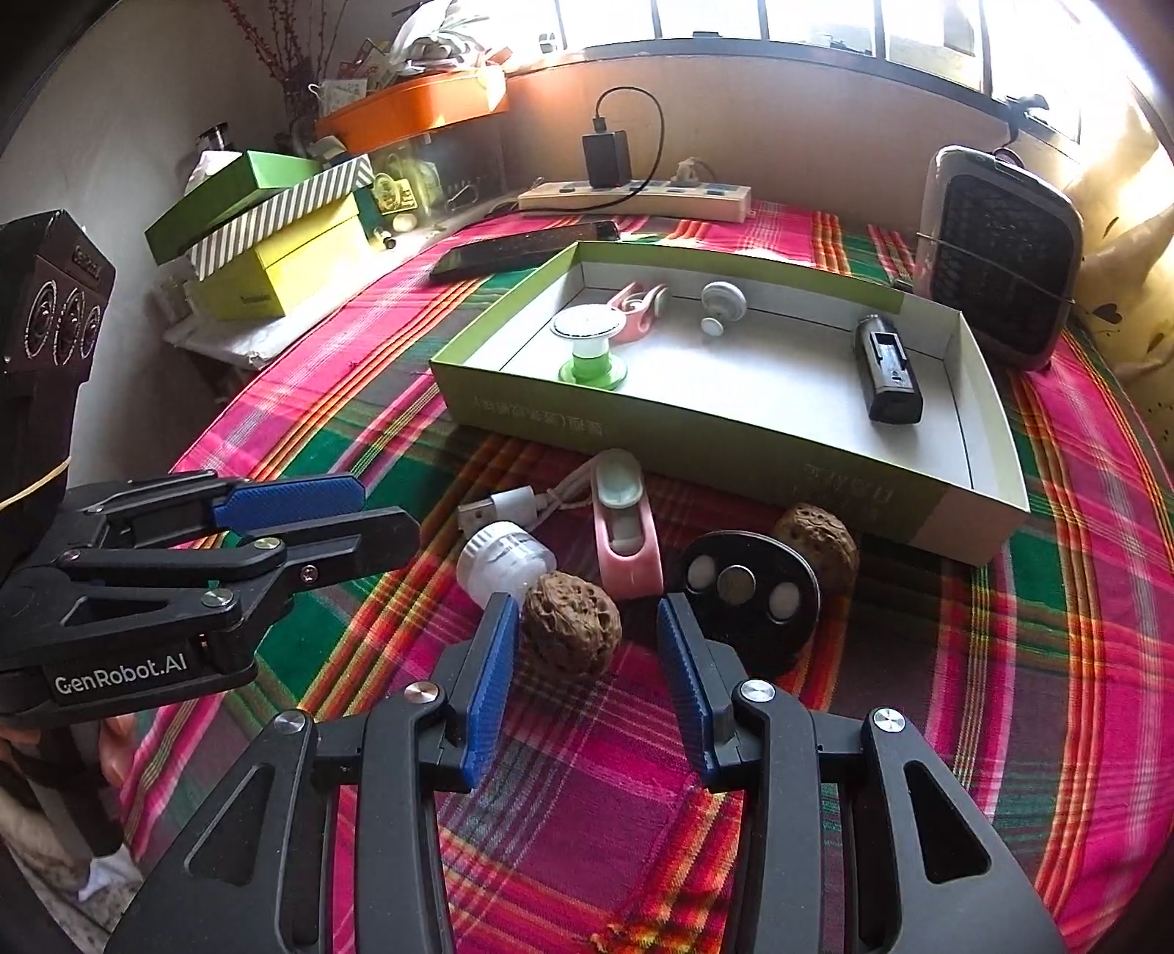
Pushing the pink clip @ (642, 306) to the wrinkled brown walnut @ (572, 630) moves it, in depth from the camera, closer
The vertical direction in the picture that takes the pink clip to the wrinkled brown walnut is down.
